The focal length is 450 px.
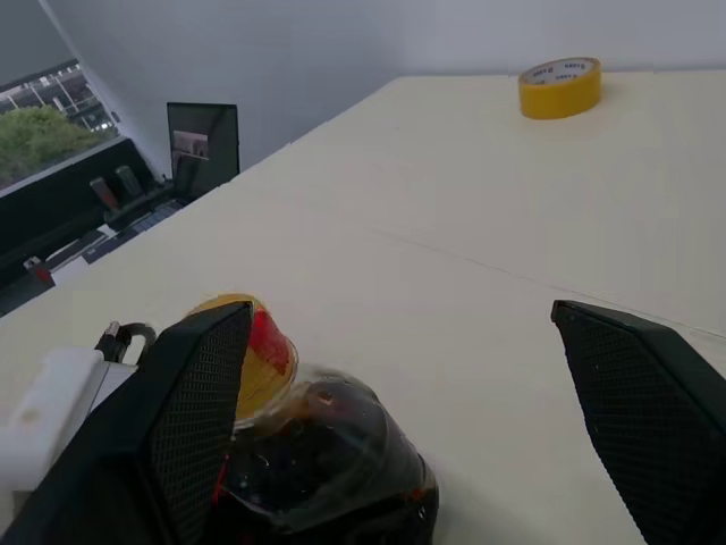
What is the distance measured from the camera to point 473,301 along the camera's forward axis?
32.1 cm

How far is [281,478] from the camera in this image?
128 mm

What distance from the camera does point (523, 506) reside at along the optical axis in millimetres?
203

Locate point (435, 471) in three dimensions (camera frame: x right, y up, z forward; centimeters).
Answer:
(4.1, -10.4, 23.1)

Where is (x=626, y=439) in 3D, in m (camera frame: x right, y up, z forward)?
(0.047, -0.029, 0.076)

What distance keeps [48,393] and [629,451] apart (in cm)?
14.6

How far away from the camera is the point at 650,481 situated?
70 mm

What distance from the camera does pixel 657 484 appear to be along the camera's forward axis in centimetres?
6.8

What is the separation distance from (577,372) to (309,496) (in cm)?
8.4

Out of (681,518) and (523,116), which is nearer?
(681,518)

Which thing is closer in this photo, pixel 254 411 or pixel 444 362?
pixel 254 411

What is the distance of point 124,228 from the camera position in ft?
3.28

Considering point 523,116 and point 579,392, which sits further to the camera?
point 523,116

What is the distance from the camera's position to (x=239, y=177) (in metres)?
0.70

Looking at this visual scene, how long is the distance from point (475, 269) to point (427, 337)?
0.249 ft

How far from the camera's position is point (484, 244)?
0.37 m

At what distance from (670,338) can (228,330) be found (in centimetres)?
7.9

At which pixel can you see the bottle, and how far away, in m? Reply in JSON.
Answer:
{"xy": [330, 455], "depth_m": 0.141}
